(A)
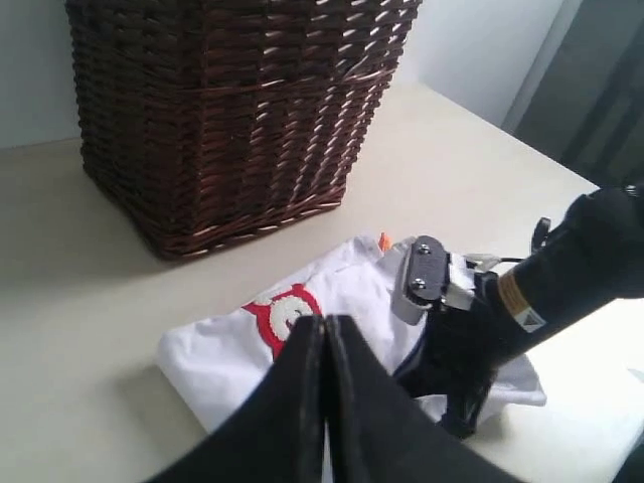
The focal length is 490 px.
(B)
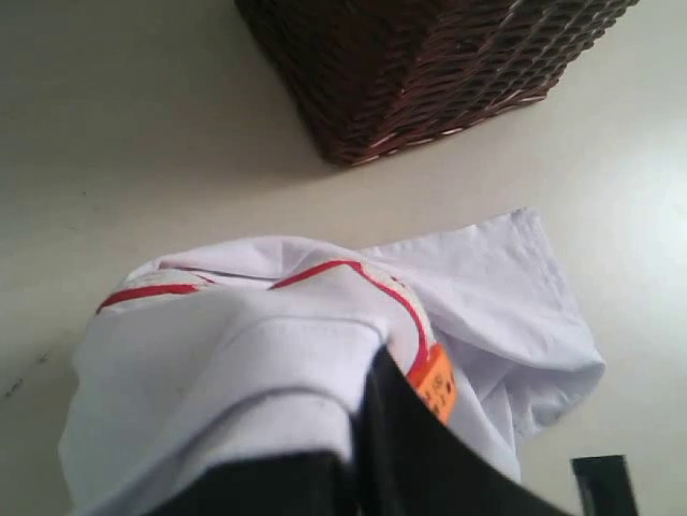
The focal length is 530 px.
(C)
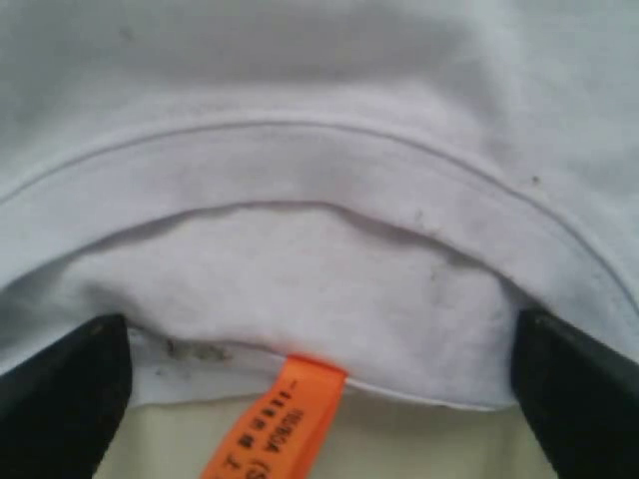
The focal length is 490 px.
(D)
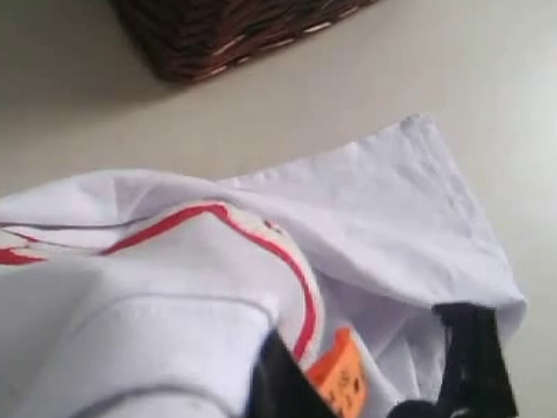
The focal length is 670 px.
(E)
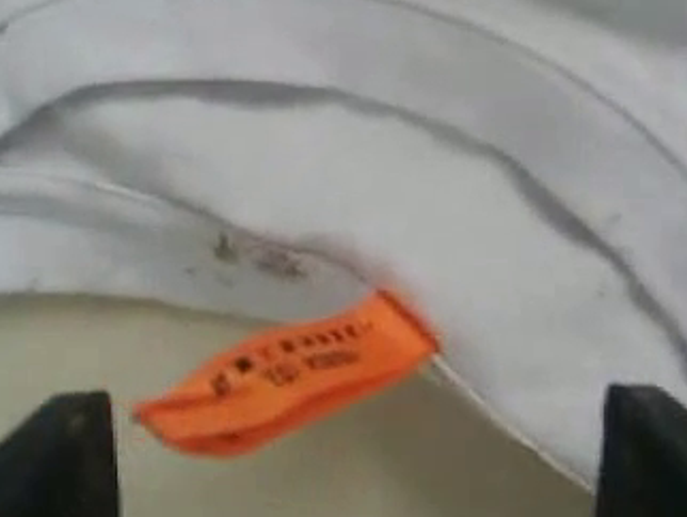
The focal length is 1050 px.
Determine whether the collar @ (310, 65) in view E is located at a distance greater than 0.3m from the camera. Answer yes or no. no
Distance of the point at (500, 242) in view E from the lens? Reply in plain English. I'd say 0.190m.
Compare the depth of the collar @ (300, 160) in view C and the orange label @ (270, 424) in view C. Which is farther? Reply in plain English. The collar is more distant.
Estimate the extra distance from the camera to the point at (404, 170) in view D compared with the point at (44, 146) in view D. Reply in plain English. The gap is 0.068m.
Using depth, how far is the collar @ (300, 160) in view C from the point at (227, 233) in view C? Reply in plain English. ~0.024m
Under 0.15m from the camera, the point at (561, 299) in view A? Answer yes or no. no
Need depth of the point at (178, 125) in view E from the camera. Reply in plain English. 0.199m, roughly.
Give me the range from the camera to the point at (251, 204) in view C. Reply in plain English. 0.113m or so.
